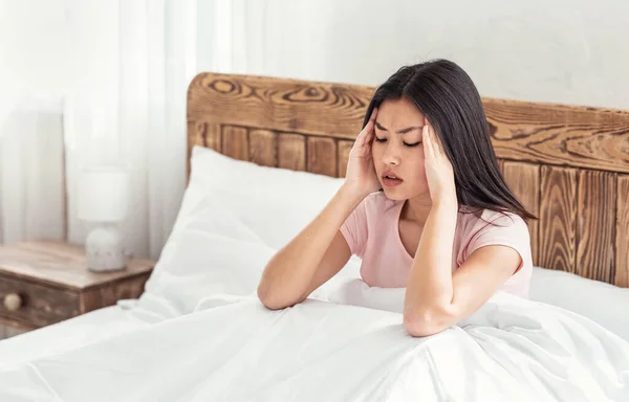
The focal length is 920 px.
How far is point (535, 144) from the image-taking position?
217 centimetres

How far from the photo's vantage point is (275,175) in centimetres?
253

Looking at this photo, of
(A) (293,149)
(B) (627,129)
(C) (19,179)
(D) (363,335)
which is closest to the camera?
(D) (363,335)

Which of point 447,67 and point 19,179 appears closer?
point 447,67

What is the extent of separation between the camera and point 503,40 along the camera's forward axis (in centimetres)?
236

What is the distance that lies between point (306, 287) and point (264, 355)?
223 mm

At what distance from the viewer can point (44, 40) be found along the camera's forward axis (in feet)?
10.3

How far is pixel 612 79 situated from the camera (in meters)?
2.19

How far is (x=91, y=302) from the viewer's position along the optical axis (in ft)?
8.76

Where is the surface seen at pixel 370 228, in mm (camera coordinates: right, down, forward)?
(118, 58, 1939)

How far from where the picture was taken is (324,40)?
106 inches

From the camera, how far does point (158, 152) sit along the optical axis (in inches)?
117

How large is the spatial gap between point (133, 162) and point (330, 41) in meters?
0.82

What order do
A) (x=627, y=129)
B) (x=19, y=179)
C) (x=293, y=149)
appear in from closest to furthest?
1. (x=627, y=129)
2. (x=293, y=149)
3. (x=19, y=179)

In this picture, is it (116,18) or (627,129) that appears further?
(116,18)

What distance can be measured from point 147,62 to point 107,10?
236mm

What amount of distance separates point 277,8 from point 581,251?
3.95 feet

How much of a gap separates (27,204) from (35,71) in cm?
47

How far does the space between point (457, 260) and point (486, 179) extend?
17 cm

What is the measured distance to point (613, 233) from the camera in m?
2.07

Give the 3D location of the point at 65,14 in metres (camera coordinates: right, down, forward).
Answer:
(-0.84, -0.63, 3.11)

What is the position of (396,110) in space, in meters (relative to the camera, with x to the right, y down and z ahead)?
(0.16, -0.17, 1.75)
